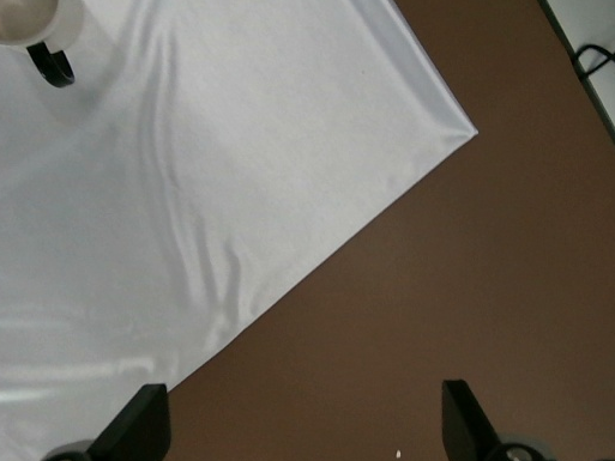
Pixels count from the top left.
Q1. For alignment with the white cloth at pixel [255, 103], would you move the gripper left or right?
A1. Left

Q2. How far is it, along the gripper's heading, from the fingertips to the white cloth at pixel [255, 103] in mm?
A2. About 383 mm

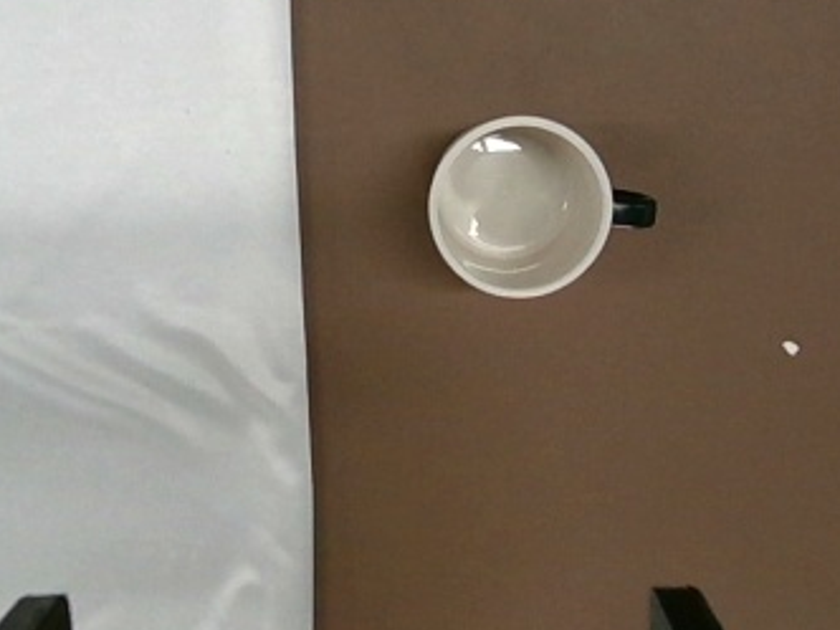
Q3. For alignment with the cup at pixel [527, 206], would you move the gripper left or right?
A3. Right

Q4. How far is it, along the gripper's heading, from the fingertips to the cup at pixel [527, 206] in mm?
A4. About 431 mm

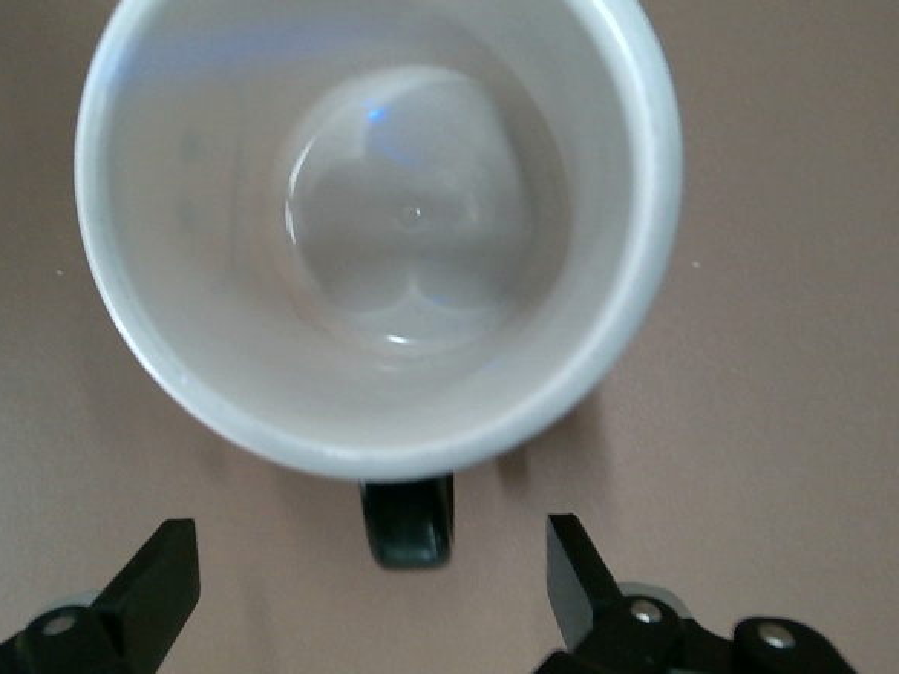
Q5. How far is it, along the gripper's heading, from the fingertips to the cup at pixel [380, 164] in mm?
A5. About 22 mm

